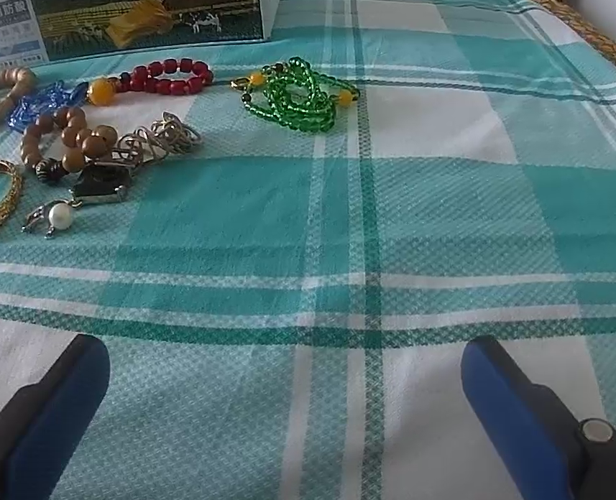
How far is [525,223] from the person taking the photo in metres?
0.17

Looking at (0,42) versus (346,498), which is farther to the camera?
(0,42)

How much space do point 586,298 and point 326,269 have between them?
0.10 meters

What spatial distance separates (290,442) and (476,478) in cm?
5.4

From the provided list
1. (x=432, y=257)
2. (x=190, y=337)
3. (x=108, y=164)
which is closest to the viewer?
(x=190, y=337)

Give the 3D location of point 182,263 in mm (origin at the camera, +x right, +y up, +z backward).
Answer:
(-47, -5, -160)

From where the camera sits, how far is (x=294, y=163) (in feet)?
0.65

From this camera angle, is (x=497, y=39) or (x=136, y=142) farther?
(x=497, y=39)

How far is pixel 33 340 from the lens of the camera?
5.28 inches

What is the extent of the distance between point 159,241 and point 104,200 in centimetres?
3.9

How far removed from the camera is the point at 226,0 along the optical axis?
271 millimetres

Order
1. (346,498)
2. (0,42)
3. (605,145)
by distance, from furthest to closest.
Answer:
(0,42)
(605,145)
(346,498)

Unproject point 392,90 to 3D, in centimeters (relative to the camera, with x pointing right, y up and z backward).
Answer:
(5.1, 9.3, -24.6)

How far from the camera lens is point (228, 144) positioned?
0.21 m

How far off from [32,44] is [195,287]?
0.946 feet

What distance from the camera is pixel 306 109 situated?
21.3 centimetres

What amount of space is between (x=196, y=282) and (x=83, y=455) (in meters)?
0.07

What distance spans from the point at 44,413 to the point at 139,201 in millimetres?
126

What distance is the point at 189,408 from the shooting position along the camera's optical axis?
122 mm

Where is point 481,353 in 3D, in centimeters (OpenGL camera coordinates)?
(4.3, -2.6, -10.1)

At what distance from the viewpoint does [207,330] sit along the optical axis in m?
0.14

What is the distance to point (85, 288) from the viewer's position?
0.15m

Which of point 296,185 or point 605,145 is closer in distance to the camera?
point 296,185
